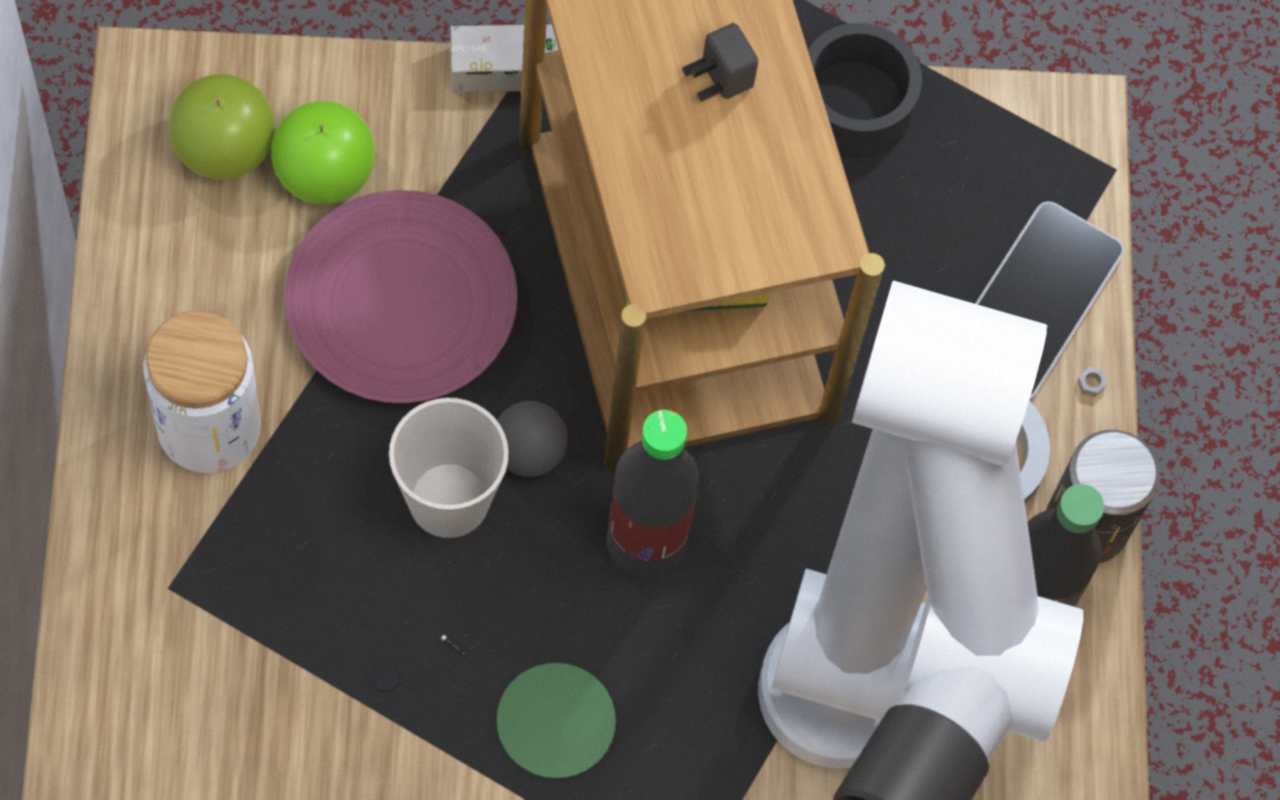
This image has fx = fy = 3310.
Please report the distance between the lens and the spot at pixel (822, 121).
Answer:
Approximately 2.3 metres.
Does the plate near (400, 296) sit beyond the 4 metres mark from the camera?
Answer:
No
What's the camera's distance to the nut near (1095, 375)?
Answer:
Its depth is about 2.6 metres.
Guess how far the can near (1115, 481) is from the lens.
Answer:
The depth is 2.4 metres.
